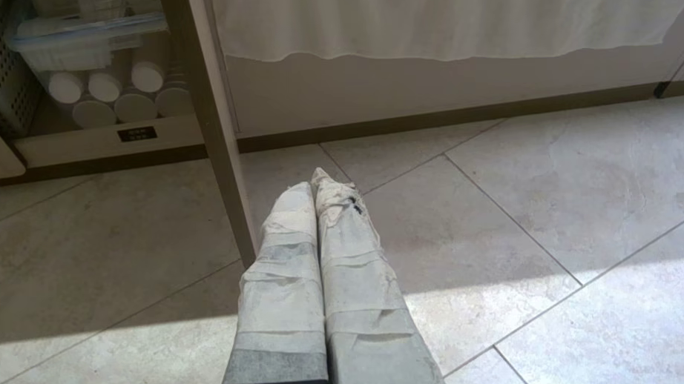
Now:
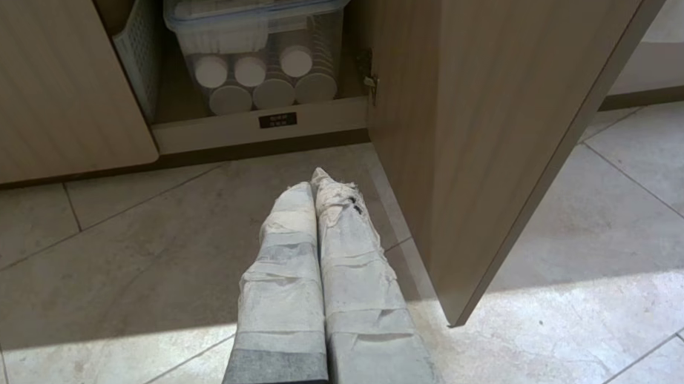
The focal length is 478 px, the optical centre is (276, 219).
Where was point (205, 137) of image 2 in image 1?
[71, 150]
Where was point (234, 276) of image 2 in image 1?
[84, 288]
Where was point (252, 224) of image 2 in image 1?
[113, 237]
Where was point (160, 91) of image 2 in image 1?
[33, 105]
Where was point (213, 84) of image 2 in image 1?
[68, 99]
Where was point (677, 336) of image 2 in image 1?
[493, 348]
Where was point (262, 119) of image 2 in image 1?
[121, 133]
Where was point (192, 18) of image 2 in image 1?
[32, 37]
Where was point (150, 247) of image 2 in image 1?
[11, 259]
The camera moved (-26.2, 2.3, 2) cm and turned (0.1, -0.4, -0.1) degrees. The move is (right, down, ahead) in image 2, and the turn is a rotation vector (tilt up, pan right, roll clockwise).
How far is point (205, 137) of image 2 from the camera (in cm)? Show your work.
Match in image 1: (71, 150)
Lens distortion: small
With the camera's turn undone = (71, 150) rotated by (-0.1, 0.4, 0.1) degrees = (75, 151)
Shift in x = 75 − 205 = -130 px
Pixels from centre = 75 − 276 = -201 px
Depth = (focal length × move right − pixels from centre × move ahead) ÷ shift = (478 × (-26.2) − (-201) × 2) ÷ (-130) = (-12523.6 − (-402)) ÷ (-130) = -12121.6 ÷ (-130) = 93.2 cm
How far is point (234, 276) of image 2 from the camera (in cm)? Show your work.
Match in image 1: (84, 288)
Lens distortion: small
With the camera's turn undone = (84, 288) rotated by (-0.1, 0.4, 0.1) degrees = (88, 288)
Shift in x = 88 − 234 = -146 px
Pixels from centre = 88 − 276 = -188 px
Depth = (focal length × move right − pixels from centre × move ahead) ÷ shift = (478 × (-26.2) − (-188) × 2) ÷ (-146) = (-12523.6 − (-376)) ÷ (-146) = -12147.6 ÷ (-146) = 83.2 cm
